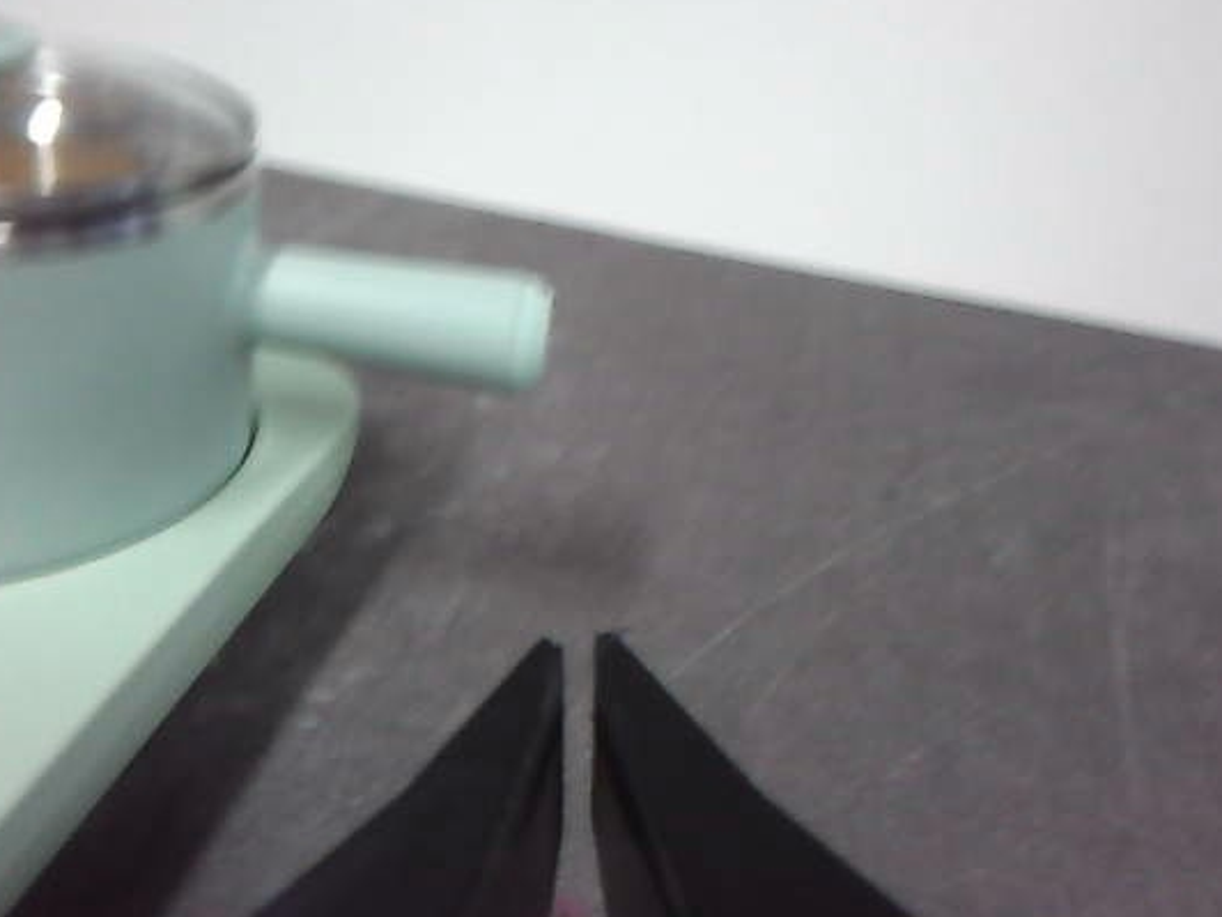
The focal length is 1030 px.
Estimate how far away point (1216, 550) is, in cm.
45.0
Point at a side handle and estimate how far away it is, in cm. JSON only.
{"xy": [407, 320], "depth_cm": 27.3}
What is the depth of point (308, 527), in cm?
32.4
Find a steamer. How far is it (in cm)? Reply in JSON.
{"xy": [31, 384], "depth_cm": 23.0}
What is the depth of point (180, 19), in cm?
71.7
